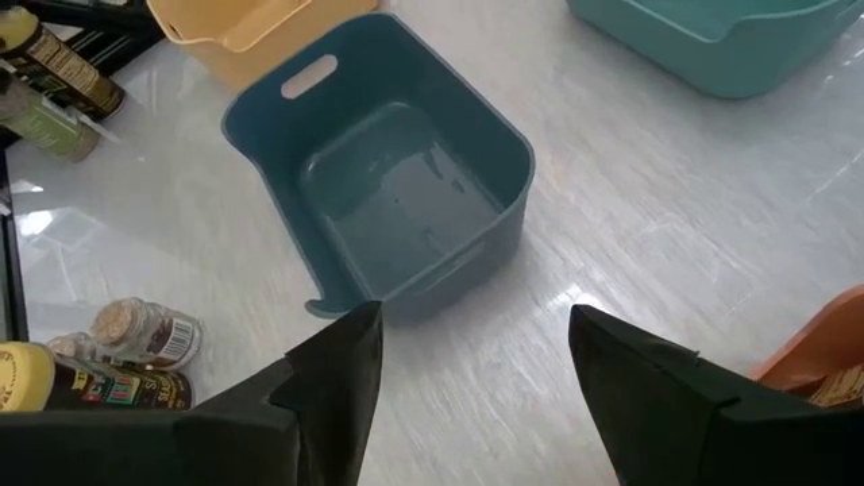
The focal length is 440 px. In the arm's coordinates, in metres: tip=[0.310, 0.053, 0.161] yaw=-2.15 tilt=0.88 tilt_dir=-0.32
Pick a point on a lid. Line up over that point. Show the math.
Lid: pixel (24, 358)
Spot straight below the gripper: (543, 405)
Gap right in the picture ≈ -0.243 m
Gap up in the picture ≈ 0.015 m
Picture right, in the arm's axes = (cos(yaw), sin(yaw)) = (cos(-2.15), sin(-2.15)) = (-0.547, -0.837)
Picture up, in the arm's axes = (-sin(yaw), cos(yaw)) = (0.837, -0.547)
Move = gap right × picture right + gap up × picture up = -0.243 × (-0.547, -0.837) + 0.015 × (0.837, -0.547) = (0.145, 0.195) m
Goal = tip + move = (0.310, 0.053) + (0.145, 0.195) = (0.455, 0.248) m
Distance to move = √(0.145² + 0.195²) = 0.243 m
Lined up before the move (within 0.02 m)? 0.243 ≥ 0.02, so no
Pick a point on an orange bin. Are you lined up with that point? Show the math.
Orange bin: pixel (259, 42)
Spot straight below the gripper: (543, 405)
Gap right in the picture ≈ -0.205 m
Gap up in the picture ≈ 0.297 m
Picture right, in the arm's axes = (cos(yaw), sin(yaw)) = (cos(-2.15), sin(-2.15)) = (-0.547, -0.837)
Picture up, in the arm's axes = (-sin(yaw), cos(yaw)) = (0.837, -0.547)
Move = gap right × picture right + gap up × picture up = -0.205 × (-0.547, -0.837) + 0.297 × (0.837, -0.547) = (0.361, 0.009) m
Goal = tip + move = (0.310, 0.053) + (0.361, 0.009) = (0.671, 0.062) m
Distance to move = √(0.361² + 0.009²) = 0.361 m
Lined up (within 0.02 m)? 0.361 ≥ 0.02, so no
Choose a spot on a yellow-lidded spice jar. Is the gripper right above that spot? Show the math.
Yellow-lidded spice jar: pixel (49, 382)
Spot straight below the gripper: (543, 405)
Gap right in the picture ≈ -0.236 m
Gap up in the picture ≈ 0.005 m
Picture right, in the arm's axes = (cos(yaw), sin(yaw)) = (cos(-2.15), sin(-2.15)) = (-0.547, -0.837)
Picture up, in the arm's axes = (-sin(yaw), cos(yaw)) = (0.837, -0.547)
Move = gap right × picture right + gap up × picture up = -0.236 × (-0.547, -0.837) + 0.005 × (0.837, -0.547) = (0.133, 0.195) m
Goal = tip + move = (0.310, 0.053) + (0.133, 0.195) = (0.443, 0.248) m
Distance to move = √(0.133² + 0.195²) = 0.236 m
Lined up (within 0.02 m)? 0.236 ≥ 0.02, so no
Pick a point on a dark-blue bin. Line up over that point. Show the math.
Dark-blue bin: pixel (394, 162)
Spot straight below the gripper: (543, 405)
Gap right in the picture ≈ -0.094 m
Gap up in the picture ≈ 0.181 m
Picture right, in the arm's axes = (cos(yaw), sin(yaw)) = (cos(-2.15), sin(-2.15)) = (-0.547, -0.837)
Picture up, in the arm's axes = (-sin(yaw), cos(yaw)) = (0.837, -0.547)
Move = gap right × picture right + gap up × picture up = -0.094 × (-0.547, -0.837) + 0.181 × (0.837, -0.547) = (0.203, -0.020) m
Goal = tip + move = (0.310, 0.053) + (0.203, -0.020) = (0.513, 0.033) m
Distance to move = √(0.203² + (-0.020)²) = 0.204 m
Lined up before the move (within 0.02 m)? 0.204 ≥ 0.02, so no
